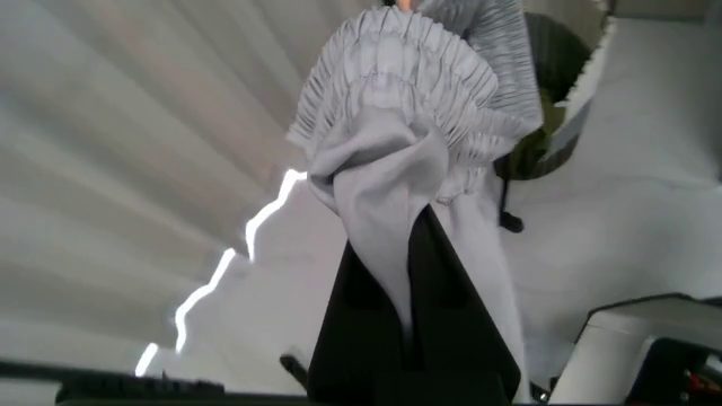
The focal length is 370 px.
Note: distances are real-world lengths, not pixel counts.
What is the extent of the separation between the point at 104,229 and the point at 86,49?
0.48 meters

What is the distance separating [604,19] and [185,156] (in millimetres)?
1140

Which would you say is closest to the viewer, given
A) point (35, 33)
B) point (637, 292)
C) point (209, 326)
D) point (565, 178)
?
point (35, 33)

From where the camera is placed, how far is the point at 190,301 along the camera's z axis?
136.9 centimetres

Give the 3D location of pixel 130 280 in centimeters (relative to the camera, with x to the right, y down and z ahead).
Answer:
(-72.5, 24.2, 115.8)

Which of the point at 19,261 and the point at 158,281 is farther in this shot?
the point at 158,281

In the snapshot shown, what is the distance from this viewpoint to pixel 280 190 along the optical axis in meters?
1.46

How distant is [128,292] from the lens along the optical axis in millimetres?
1170

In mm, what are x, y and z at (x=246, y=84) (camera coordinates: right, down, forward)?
(-356, -383, 1163)

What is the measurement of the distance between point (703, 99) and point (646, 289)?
0.62 metres

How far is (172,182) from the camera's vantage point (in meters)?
1.13

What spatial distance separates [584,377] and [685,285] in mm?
450

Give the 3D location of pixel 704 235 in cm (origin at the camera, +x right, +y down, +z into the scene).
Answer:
(86.5, 7.8, 91.1)

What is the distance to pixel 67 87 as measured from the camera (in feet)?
2.77

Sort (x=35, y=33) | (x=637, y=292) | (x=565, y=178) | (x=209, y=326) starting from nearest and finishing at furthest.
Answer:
(x=35, y=33)
(x=637, y=292)
(x=565, y=178)
(x=209, y=326)

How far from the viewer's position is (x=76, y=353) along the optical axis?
1109 mm

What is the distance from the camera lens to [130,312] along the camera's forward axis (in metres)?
1.19

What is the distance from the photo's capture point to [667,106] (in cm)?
109.7

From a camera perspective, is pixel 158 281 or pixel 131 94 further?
pixel 158 281

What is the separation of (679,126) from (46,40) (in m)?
1.63

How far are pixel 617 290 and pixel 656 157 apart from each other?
419mm

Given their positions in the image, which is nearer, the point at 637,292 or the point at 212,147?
the point at 637,292

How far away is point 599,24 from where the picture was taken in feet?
2.59
